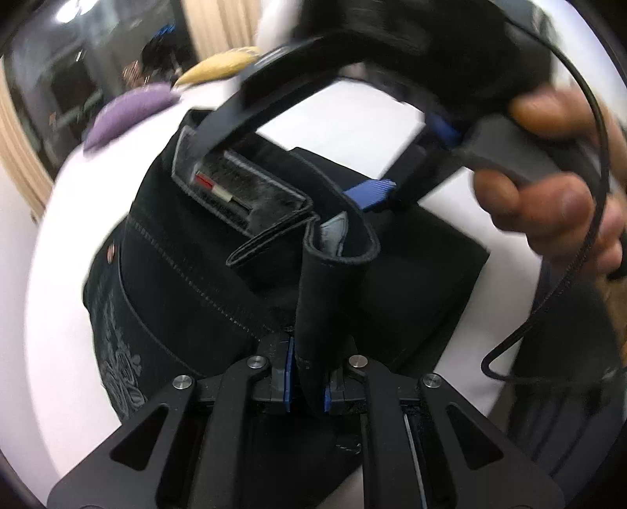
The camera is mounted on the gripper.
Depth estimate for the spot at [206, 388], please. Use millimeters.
I'd estimate 63 mm.
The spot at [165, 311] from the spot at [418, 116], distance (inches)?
Straight line: 20.1 in.
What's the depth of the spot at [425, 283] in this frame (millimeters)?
The spot at [425, 283] sits about 161 mm away.
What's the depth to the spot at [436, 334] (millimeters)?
It's 143 mm away.
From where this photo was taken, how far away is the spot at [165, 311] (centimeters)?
I'd say 13.2 cm.
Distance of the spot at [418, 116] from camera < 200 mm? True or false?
False
